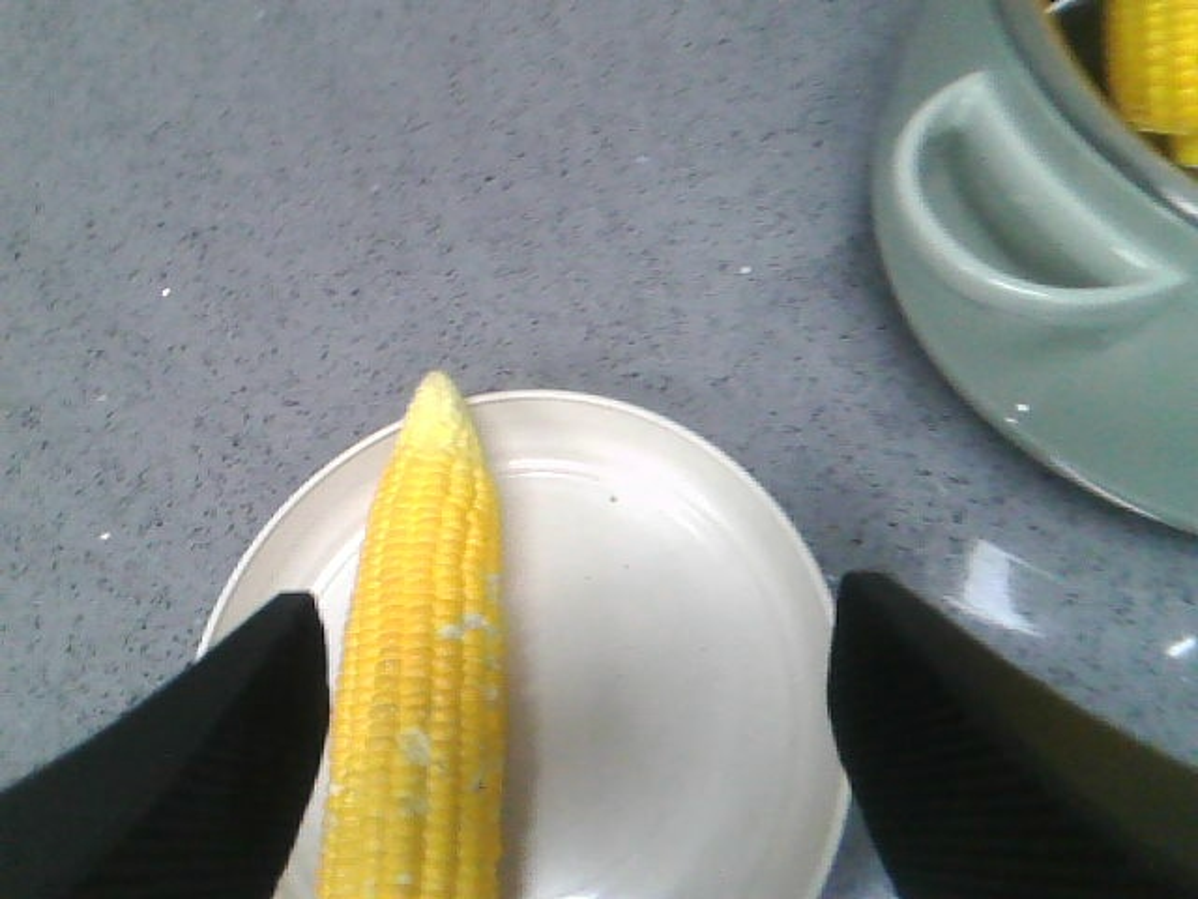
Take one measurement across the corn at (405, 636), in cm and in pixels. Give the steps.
Actual size ≈ 4.3 cm
Opposite edges: (345, 634), (500, 641)
Size in the image = √((500 − 345)² + (641 − 634)²) = 155 px
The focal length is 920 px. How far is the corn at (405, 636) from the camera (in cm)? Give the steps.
Distance = focal length × actual size ÷ size in the image = 920 × 4.3 ÷ 155 = 25.5 cm
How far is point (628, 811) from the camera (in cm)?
26.9
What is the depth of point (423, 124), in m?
0.405
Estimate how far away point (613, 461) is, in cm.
30.9
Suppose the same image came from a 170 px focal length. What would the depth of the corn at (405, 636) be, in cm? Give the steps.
Distance = focal length × actual size ÷ size in the image = 170 × 4.3 ÷ 155 = 4.7 cm
